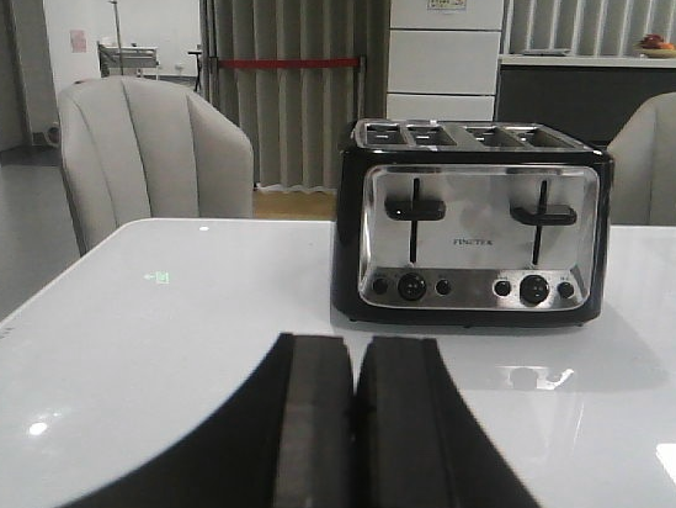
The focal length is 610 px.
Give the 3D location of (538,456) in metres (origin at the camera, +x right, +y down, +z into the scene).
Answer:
(0.134, 0.135, 0.406)

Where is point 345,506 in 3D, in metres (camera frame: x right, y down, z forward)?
(0.001, 0.028, 0.068)

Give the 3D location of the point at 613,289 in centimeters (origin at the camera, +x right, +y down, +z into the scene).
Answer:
(30.9, 3.9, 67.4)

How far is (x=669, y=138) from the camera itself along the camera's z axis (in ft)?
4.938

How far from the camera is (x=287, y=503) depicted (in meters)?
0.067

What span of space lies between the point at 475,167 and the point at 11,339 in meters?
0.442

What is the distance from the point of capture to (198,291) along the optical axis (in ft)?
2.185

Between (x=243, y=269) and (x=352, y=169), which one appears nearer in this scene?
(x=352, y=169)

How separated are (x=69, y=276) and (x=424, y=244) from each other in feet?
1.353

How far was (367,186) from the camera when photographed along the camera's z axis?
0.540m

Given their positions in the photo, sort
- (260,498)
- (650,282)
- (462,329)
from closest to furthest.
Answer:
1. (260,498)
2. (462,329)
3. (650,282)

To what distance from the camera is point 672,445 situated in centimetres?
41.7

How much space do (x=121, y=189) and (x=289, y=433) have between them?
1.541 metres

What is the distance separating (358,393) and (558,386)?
0.438 meters

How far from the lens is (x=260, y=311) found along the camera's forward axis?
0.620m

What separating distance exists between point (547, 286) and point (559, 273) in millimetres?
17

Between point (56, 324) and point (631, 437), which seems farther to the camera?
point (56, 324)

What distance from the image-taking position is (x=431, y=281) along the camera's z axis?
22.22 inches

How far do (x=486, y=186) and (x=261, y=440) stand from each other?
487mm

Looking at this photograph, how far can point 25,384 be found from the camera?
49.2 centimetres

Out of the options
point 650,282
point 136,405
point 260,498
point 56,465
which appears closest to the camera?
point 260,498

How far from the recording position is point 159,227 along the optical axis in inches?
34.65

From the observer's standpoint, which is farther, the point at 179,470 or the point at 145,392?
the point at 145,392
